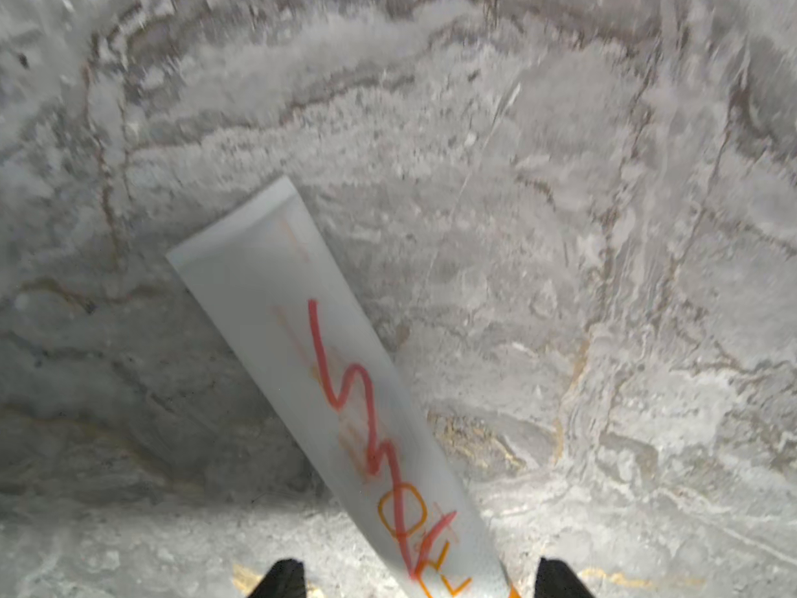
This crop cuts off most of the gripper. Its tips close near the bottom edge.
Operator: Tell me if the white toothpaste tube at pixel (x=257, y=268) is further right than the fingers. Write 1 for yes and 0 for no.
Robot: 0
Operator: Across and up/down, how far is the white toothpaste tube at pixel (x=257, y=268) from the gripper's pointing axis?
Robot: It's 2.4 in left and 1.6 in up in the gripper's frame.
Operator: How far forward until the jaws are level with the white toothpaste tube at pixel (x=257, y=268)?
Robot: 3.7 in from the fingertips.
